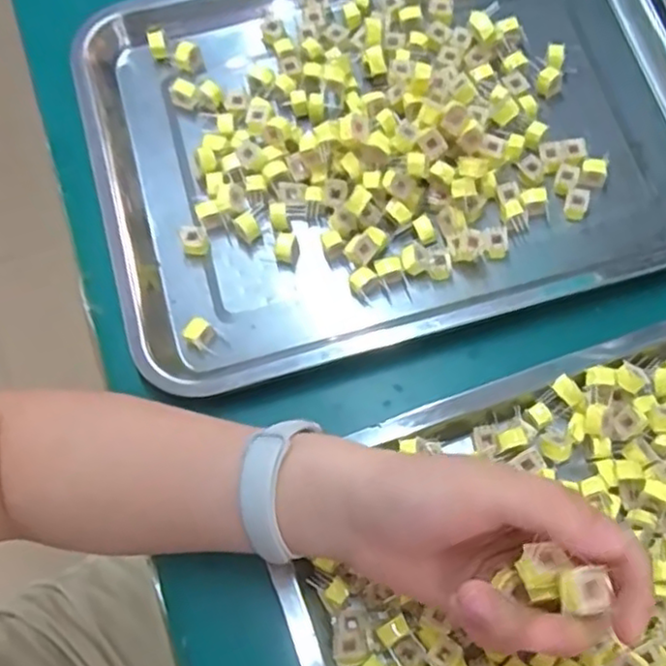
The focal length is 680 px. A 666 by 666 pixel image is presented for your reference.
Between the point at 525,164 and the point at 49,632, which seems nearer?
the point at 525,164

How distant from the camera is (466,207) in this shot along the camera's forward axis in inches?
17.20

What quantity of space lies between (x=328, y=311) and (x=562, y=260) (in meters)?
0.15

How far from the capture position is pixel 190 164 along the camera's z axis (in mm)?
474

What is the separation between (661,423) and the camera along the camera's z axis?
0.36 meters

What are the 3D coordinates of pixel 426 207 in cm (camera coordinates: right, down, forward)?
(6.1, -7.8, 44.6)

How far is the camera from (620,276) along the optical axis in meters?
0.40

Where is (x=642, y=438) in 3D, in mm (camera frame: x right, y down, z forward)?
(173, 59, 361)

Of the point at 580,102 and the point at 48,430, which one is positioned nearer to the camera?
the point at 48,430

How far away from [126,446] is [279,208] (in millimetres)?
185

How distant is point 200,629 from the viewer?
36.4 centimetres

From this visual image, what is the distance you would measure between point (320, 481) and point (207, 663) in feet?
0.49

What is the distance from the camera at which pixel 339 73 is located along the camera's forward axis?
47.2 cm

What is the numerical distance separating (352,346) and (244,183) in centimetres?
13.2

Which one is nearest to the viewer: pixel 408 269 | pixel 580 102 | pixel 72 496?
pixel 72 496

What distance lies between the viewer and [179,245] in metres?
0.46

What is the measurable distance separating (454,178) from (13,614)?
45.2 centimetres

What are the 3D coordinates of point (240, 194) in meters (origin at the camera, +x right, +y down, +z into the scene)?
(-0.055, -0.084, 0.455)

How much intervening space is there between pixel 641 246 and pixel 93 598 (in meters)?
0.48

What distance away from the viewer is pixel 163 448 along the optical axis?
13.17 inches

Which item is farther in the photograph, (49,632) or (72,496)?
(49,632)

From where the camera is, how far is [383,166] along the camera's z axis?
1.445 ft

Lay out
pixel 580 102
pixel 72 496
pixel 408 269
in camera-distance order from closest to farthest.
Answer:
pixel 72 496 < pixel 408 269 < pixel 580 102
